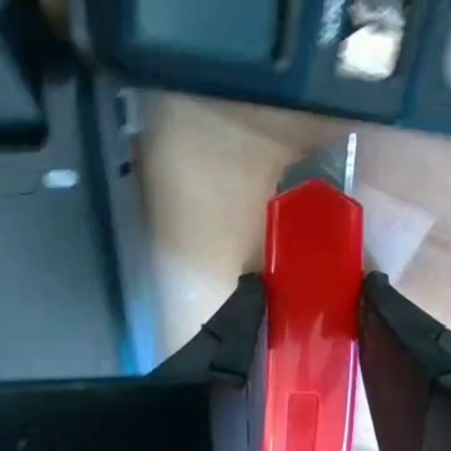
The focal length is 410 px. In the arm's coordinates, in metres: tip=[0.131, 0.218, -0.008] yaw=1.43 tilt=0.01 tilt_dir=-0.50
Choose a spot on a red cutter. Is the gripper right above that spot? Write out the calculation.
Red cutter: pixel (312, 268)
Spot straight below the gripper: (320, 295)
Offset right in the image ≈ -0.003 m
Offset up in the image ≈ 0.013 m
Image right, in the arm's axes = (cos(yaw), sin(yaw)) = (cos(1.43), sin(1.43)) = (0.140, 0.990)
Image up, in the arm's axes = (-sin(yaw), cos(yaw)) = (-0.990, 0.140)
Move = offset right * image right + offset up * image up = -0.003 * (0.140, 0.990) + 0.013 * (-0.990, 0.140) = (-0.013, -0.001) m
Target = tip + move = (0.131, 0.218) + (-0.013, -0.001) = (0.118, 0.217) m
Length of the move = sqrt((-0.013)^2 + (-0.001)^2) = 0.013 m
Lined up (within 0.02 m)? 0.013 < 0.02, so yes
